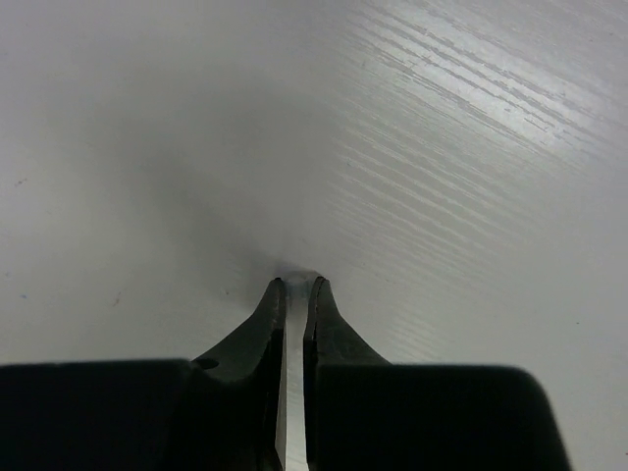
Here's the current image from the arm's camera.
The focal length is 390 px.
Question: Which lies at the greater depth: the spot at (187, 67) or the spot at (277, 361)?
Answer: the spot at (187, 67)

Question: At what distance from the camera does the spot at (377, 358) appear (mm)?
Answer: approx. 80 millimetres

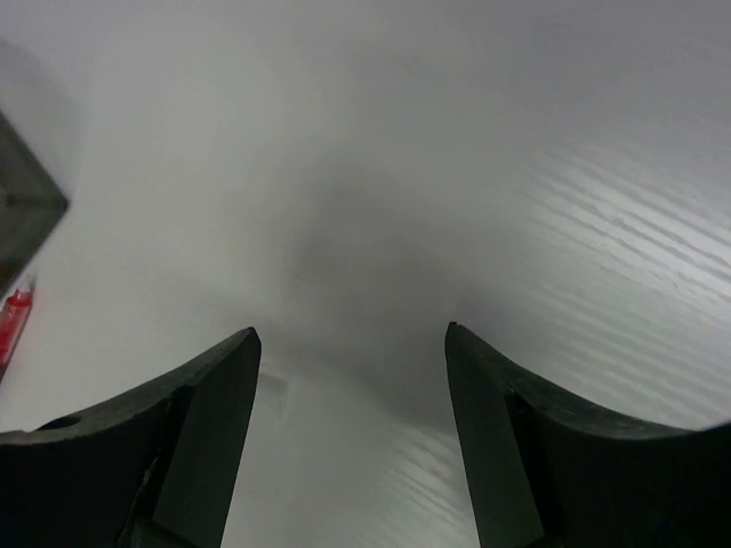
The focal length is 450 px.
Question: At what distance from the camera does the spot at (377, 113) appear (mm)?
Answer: approx. 153 millimetres

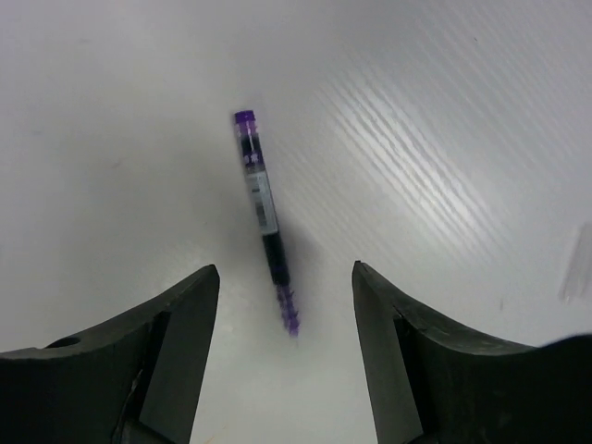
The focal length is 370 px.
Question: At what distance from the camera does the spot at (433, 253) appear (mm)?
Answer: approx. 193 millimetres

